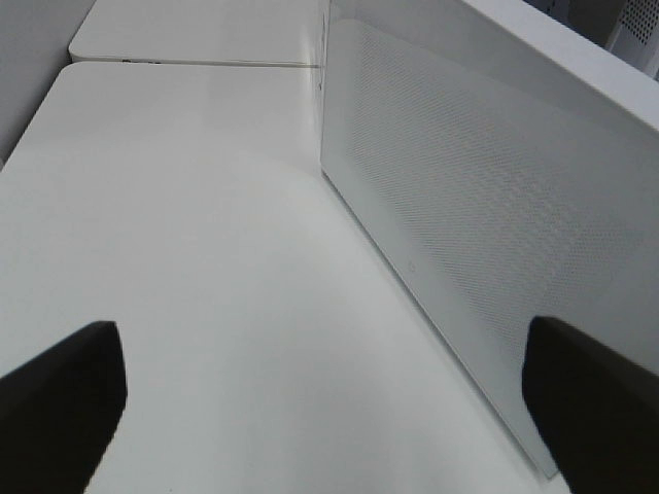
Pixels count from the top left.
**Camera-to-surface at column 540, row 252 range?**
27.7cm

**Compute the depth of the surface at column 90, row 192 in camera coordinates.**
51.6cm

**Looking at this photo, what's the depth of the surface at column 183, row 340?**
40.4cm

